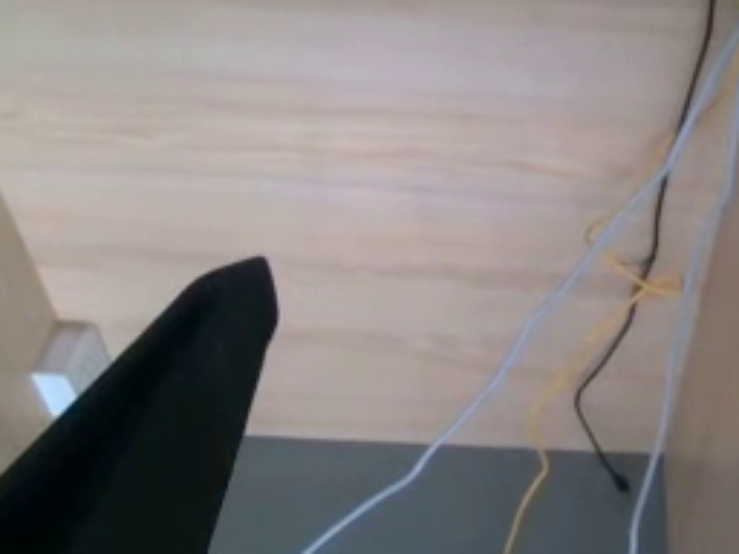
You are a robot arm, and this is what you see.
Q1. Let me know the depth of point (99, 163).
[A] 84.2in
[B] 40.7in
[C] 174.1in
[D] 19.7in
A1. [B] 40.7in

Q2. Which lies at a shorter distance from the camera: point (310, 301) or point (497, 108)?
[A] point (310, 301)
[B] point (497, 108)
A2. [B] point (497, 108)

Q3. What's the depth to point (679, 298)?
[A] 66.0in
[B] 39.2in
A3. [B] 39.2in

Q4. What depth would a depth sensor at the camera report for point (414, 229)?
[A] 39.9in
[B] 19.9in
[C] 80.1in
A4. [A] 39.9in

